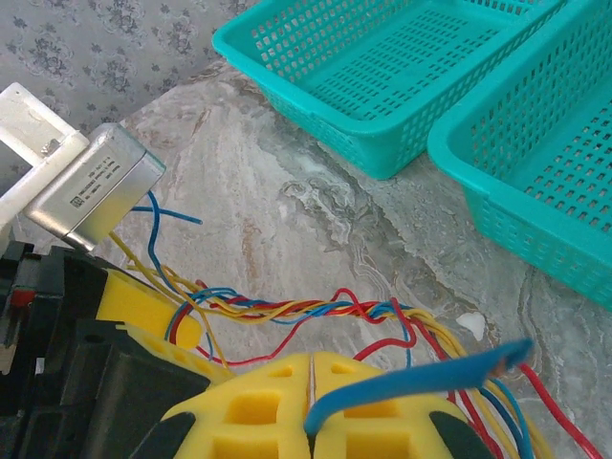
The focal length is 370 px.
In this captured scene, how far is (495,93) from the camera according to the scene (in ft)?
0.852

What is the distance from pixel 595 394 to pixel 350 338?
0.161m

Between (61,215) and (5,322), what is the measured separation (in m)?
0.039

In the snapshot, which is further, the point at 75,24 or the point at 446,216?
the point at 75,24

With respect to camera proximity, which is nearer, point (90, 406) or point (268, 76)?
point (90, 406)

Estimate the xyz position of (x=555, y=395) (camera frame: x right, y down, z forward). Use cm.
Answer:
(16.1, 10.7, 24.0)

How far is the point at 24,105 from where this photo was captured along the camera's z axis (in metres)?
0.135

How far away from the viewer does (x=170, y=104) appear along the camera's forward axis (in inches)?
21.24

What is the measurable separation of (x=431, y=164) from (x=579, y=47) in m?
0.148

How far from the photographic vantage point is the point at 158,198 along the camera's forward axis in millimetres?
434

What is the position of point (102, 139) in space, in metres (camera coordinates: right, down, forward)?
(-0.070, -0.031, 0.127)

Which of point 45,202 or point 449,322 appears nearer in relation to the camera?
point 45,202

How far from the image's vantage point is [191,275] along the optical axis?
360mm

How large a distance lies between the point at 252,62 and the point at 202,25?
12.83 inches

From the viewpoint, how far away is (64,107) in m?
0.547

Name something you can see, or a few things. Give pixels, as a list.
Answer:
- blue strand (411,380)

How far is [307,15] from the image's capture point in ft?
1.460

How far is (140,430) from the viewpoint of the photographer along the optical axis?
0.398ft
